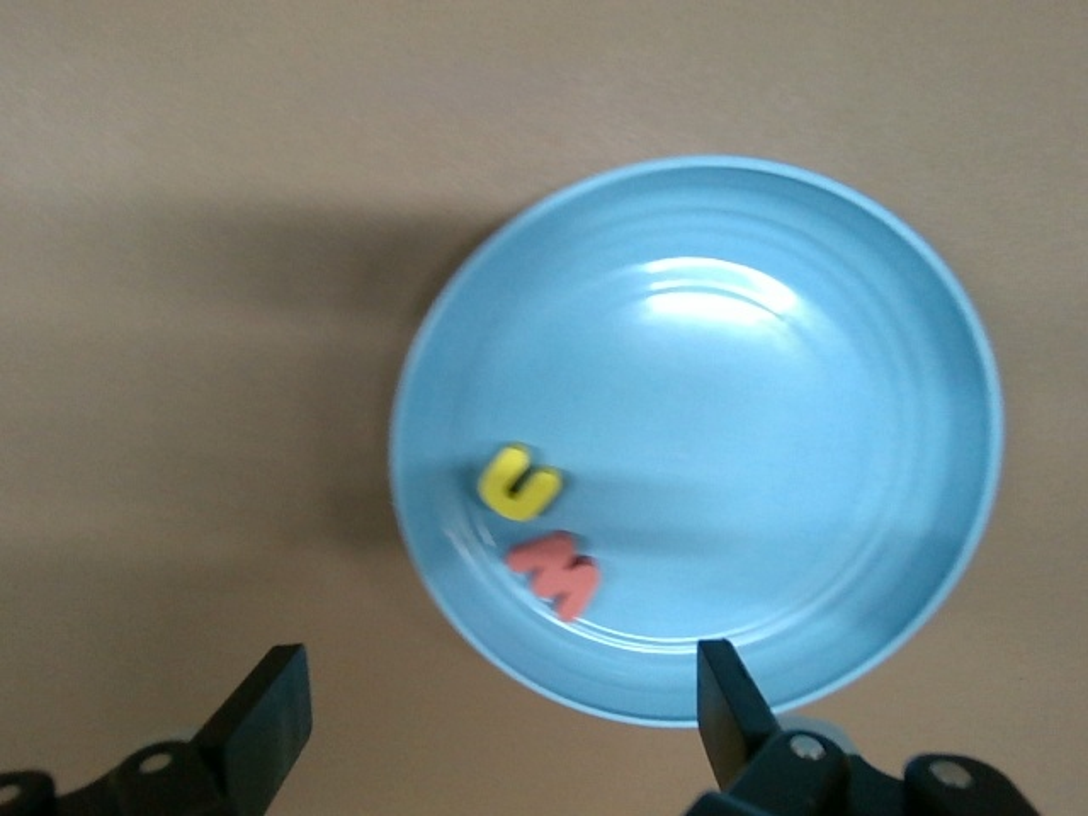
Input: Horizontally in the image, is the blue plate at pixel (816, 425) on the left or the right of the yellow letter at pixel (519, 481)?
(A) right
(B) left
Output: (A) right
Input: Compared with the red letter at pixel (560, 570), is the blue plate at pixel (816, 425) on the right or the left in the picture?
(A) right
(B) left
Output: (A) right
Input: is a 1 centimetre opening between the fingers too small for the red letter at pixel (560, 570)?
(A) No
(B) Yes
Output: (B) Yes
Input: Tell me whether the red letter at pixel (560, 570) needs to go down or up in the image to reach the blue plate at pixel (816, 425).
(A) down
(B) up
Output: (B) up
